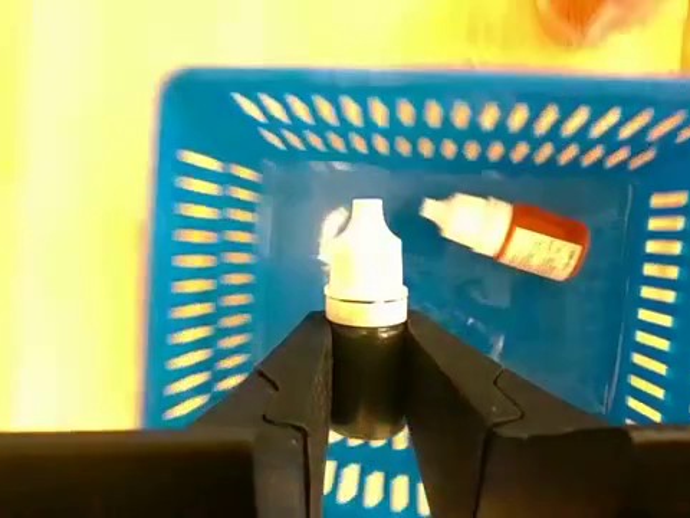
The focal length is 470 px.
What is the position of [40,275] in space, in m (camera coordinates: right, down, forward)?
(-0.121, 0.007, 0.180)

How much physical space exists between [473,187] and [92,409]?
0.17 m

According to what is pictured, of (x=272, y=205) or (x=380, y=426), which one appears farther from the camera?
(x=272, y=205)

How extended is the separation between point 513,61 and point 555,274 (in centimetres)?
7.2

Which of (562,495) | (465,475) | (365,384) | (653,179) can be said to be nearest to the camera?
(562,495)

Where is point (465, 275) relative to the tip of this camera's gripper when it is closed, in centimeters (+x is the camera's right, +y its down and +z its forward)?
(3.4, -1.2, 5.2)

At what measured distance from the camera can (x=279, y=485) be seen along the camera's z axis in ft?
0.15

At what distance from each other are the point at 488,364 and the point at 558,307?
0.309 feet

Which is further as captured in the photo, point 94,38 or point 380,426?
point 94,38

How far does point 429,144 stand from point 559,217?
50 mm

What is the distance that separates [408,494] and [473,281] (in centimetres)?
7.9

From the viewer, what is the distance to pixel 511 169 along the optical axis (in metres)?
0.15

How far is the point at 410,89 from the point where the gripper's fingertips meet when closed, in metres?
0.06

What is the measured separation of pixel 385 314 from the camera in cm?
9.2

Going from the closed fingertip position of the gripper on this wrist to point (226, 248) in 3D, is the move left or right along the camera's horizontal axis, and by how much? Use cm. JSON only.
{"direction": "left", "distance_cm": 4.7}

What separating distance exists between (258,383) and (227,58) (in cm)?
13.7

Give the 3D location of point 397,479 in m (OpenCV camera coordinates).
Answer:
(0.019, 0.079, 0.167)

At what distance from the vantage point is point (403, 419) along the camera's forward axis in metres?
0.10

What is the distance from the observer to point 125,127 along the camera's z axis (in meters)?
0.17

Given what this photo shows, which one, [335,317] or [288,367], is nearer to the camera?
[288,367]

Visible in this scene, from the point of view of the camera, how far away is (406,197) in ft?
0.53

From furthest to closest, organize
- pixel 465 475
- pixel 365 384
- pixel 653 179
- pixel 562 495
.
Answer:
pixel 653 179 > pixel 365 384 > pixel 465 475 > pixel 562 495

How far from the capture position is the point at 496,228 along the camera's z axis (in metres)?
0.15

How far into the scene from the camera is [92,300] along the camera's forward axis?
0.584ft

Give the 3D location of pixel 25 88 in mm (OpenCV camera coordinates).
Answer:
(-126, -67, 177)

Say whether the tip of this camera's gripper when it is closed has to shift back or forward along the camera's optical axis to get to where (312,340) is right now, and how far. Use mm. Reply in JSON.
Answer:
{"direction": "back", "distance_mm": 22}

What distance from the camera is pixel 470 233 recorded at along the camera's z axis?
15.2 cm
